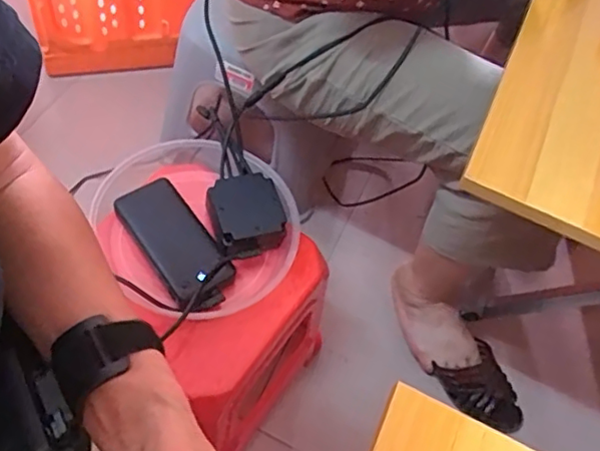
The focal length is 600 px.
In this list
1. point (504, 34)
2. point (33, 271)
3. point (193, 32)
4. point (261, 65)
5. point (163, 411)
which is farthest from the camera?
point (504, 34)

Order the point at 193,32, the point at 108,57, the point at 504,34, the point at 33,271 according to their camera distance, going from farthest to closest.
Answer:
the point at 108,57, the point at 504,34, the point at 193,32, the point at 33,271

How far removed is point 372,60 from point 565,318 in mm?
585

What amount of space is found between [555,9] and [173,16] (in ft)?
2.202

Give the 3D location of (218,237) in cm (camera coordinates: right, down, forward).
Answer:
(-9.1, 1.3, 66.0)

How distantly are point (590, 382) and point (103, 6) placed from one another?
101.3 centimetres

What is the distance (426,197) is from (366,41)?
42.5 centimetres

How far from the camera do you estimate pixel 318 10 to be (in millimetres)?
639

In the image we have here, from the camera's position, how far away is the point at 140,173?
3.434ft

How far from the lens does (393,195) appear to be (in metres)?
1.034

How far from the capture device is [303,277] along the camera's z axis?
2.219 feet

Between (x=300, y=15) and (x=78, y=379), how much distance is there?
0.486 m

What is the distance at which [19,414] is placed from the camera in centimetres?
28.1

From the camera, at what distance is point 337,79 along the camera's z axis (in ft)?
2.192

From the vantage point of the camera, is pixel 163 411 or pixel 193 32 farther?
pixel 193 32

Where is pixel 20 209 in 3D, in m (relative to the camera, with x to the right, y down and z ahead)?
(-0.159, -0.009, 0.327)

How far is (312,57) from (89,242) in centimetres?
40.6

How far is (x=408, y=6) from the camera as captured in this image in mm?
694

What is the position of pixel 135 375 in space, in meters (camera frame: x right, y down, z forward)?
(-0.080, 0.073, 0.285)

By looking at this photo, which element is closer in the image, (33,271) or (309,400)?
(33,271)

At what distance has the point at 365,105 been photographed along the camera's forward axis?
0.668 meters

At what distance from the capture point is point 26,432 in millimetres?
278

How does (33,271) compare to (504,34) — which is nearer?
(33,271)
